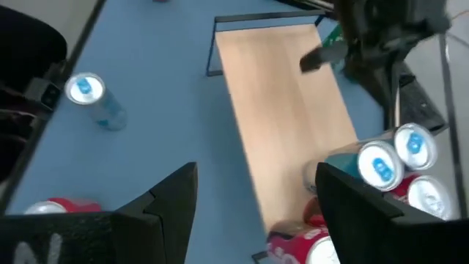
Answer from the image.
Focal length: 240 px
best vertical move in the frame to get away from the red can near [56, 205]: up
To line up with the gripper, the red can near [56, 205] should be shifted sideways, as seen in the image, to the right.
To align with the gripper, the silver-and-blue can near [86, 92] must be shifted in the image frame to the right.
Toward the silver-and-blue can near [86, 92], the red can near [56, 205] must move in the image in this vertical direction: up.
